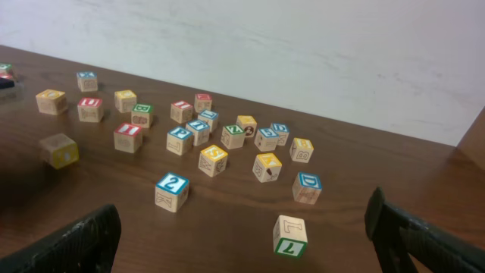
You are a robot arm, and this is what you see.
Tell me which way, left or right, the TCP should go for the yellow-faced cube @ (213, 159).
Left!
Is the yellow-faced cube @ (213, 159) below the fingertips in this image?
No.
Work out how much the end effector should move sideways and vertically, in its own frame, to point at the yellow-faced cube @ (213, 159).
It's 3.9 centimeters left and 10.2 centimeters down in the gripper's frame.
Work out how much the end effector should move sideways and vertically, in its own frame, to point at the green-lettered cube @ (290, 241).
Move 5.3 centimeters right and 13.9 centimeters down.
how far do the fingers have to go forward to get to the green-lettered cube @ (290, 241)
Looks like 11.9 centimeters.
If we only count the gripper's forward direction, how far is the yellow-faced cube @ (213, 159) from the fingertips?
The yellow-faced cube @ (213, 159) is 22.6 centimeters ahead.
